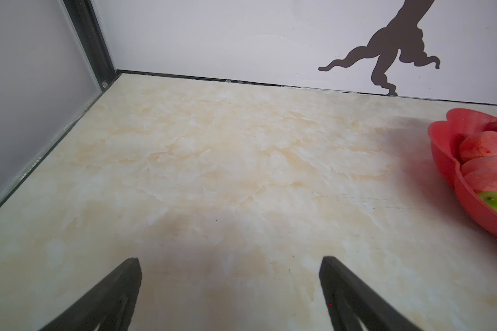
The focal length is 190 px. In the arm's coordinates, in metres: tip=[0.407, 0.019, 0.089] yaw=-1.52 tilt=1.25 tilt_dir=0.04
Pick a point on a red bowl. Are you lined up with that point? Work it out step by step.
Red bowl: pixel (447, 161)
Going straight down, the gripper lands at: (221, 304)
Gap right in the image ≈ 0.248 m
Gap up in the image ≈ 0.116 m
Image right, in the arm's axes = (cos(yaw), sin(yaw)) = (cos(-1.52), sin(-1.52)) = (0.051, -0.999)
Image up, in the arm's axes = (-sin(yaw), cos(yaw)) = (0.999, 0.051)
Move = gap right × image right + gap up × image up = 0.248 × (0.051, -0.999) + 0.116 × (0.999, 0.051) = (0.129, -0.242) m
New position = tip + move = (0.407, 0.019) + (0.129, -0.242) = (0.536, -0.223) m
Length of the move = √(0.129² + (-0.242)²) = 0.274 m
Lined up (within 0.02 m)? 0.274 ≥ 0.02, so no
